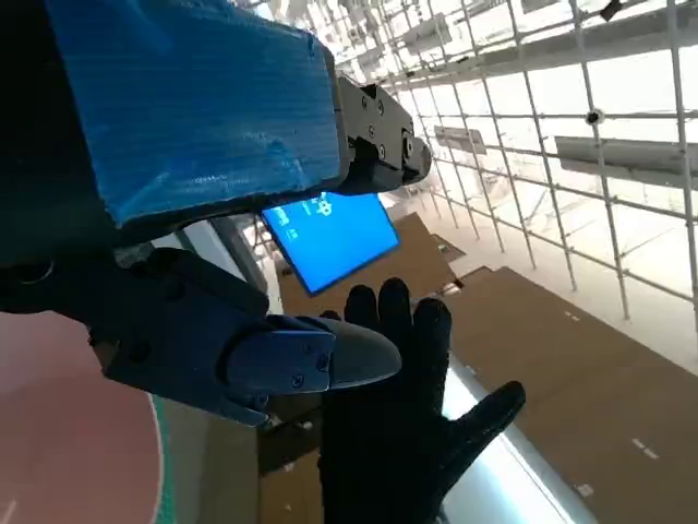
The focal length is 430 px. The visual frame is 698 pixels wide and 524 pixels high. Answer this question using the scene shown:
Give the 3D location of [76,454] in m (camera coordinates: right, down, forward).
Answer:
(-0.182, 0.128, 0.285)

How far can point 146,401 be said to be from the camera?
31.0cm

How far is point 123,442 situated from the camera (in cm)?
29.5

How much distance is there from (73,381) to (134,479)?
8.1 centimetres

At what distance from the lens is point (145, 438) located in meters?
0.298

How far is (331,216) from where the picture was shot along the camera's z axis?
1.273 m

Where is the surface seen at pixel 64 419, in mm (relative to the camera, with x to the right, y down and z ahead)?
(-194, 106, 290)

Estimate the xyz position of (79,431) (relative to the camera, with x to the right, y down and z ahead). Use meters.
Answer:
(-0.185, 0.115, 0.291)

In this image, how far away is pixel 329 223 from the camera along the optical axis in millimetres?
1278

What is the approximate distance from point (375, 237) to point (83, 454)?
3.600 ft

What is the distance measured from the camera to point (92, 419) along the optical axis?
296mm

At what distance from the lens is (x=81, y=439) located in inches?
11.41

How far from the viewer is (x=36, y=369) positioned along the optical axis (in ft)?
0.928

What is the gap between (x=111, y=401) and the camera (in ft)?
0.996
